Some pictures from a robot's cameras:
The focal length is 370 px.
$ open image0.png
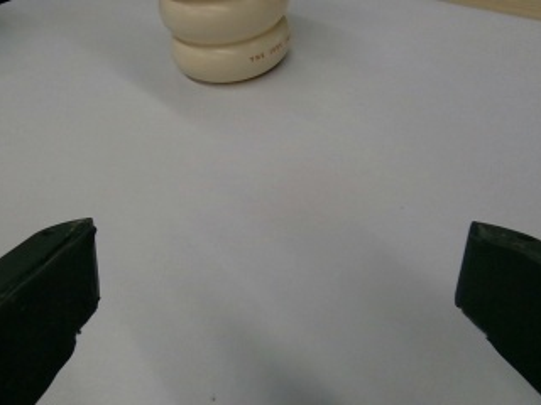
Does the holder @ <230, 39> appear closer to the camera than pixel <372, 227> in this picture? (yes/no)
No.
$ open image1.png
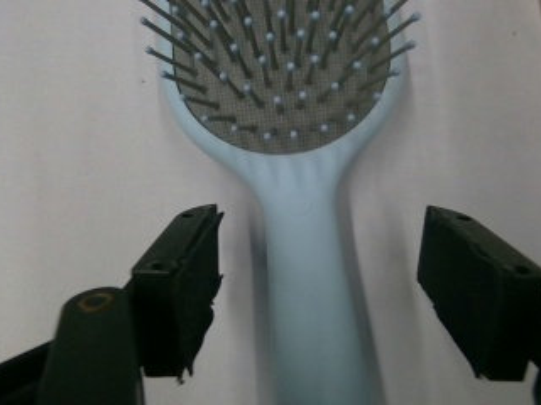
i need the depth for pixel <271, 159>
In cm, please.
10.2
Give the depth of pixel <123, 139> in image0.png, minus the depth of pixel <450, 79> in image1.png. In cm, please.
14.5
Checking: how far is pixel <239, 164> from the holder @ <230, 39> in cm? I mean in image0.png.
10.2
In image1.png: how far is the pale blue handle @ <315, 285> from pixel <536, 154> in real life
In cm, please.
8.5
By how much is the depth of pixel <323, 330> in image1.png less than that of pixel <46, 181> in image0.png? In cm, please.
14.6
